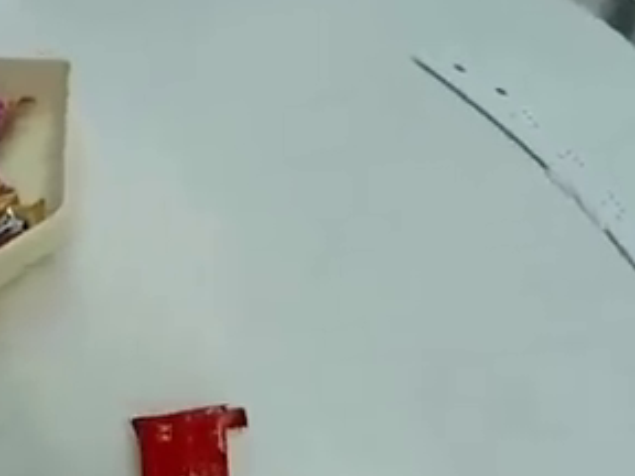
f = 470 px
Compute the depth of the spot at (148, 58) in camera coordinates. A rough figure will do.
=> Approx. 0.28 meters.
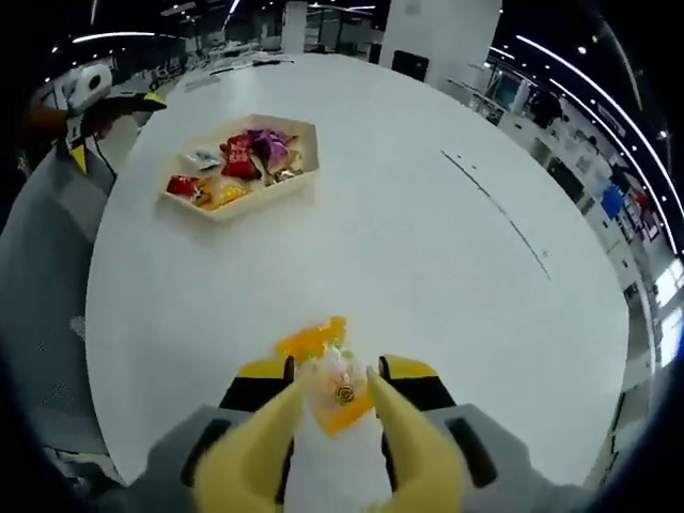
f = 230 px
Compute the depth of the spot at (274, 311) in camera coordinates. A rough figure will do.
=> Approx. 0.16 meters.
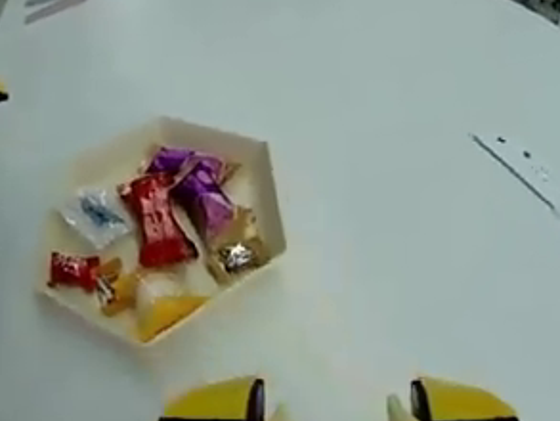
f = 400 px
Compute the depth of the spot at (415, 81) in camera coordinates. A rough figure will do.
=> Approx. 0.48 meters.
